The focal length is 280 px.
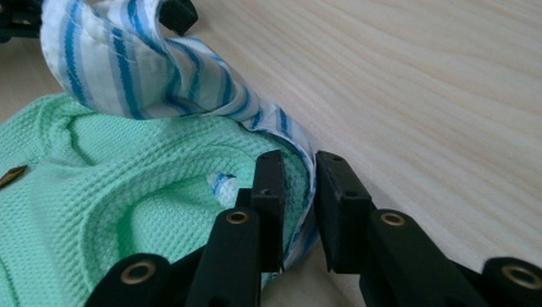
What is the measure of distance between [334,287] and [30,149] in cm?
16.2

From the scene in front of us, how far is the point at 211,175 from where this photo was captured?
3.82 inches

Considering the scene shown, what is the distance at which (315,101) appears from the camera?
0.14 metres

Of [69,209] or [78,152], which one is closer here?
[69,209]

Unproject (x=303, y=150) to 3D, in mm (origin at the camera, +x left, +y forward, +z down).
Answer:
(-11, 96, -1)

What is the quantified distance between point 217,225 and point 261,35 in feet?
0.44

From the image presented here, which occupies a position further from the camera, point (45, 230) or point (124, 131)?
point (124, 131)

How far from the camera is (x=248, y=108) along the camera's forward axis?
100 mm

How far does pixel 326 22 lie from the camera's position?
6.42 inches

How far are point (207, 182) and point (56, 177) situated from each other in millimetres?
55

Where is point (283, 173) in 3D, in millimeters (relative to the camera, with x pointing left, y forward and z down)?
(-4, 82, 6)

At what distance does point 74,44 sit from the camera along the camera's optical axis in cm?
6.3

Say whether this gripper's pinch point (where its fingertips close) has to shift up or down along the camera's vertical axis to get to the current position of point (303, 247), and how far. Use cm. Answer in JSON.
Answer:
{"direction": "down", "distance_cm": 2.5}

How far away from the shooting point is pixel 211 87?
0.286 feet

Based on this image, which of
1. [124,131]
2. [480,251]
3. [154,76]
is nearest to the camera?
[154,76]

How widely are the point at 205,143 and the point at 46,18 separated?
5.1cm

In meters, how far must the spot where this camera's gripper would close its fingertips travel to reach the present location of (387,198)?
0.04

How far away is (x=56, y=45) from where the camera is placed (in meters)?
0.06

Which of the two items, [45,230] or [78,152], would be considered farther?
[78,152]

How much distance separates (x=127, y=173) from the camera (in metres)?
0.09

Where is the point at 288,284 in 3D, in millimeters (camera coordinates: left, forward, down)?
(-7, 107, 51)

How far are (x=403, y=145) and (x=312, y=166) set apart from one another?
5.6 centimetres

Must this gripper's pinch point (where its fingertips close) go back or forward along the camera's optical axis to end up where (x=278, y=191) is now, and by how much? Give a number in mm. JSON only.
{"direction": "back", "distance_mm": 40}

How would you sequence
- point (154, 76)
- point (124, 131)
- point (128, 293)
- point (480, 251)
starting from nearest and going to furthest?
point (128, 293), point (154, 76), point (480, 251), point (124, 131)

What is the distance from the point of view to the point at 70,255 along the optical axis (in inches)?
3.33

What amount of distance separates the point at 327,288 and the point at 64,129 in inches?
5.92

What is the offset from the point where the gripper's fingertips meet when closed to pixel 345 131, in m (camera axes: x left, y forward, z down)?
(-0.027, 0.019, -0.017)
